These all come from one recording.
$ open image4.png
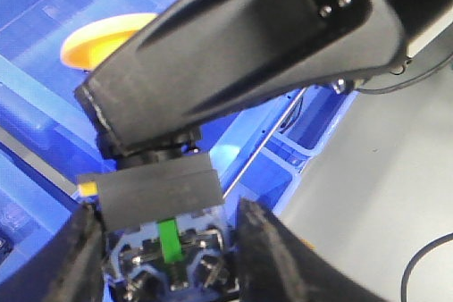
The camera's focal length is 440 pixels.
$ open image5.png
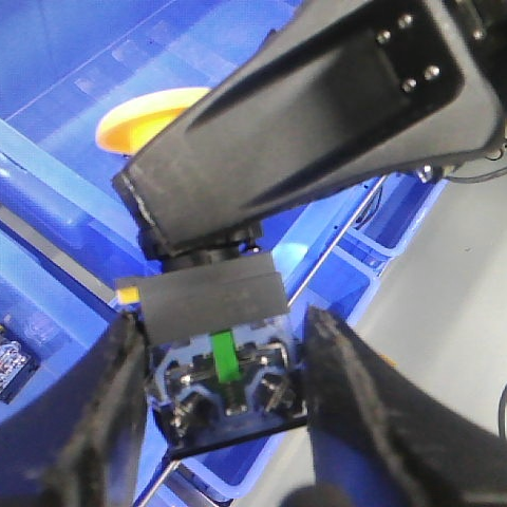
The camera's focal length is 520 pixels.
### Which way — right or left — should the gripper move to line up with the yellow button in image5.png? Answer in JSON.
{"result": "left"}

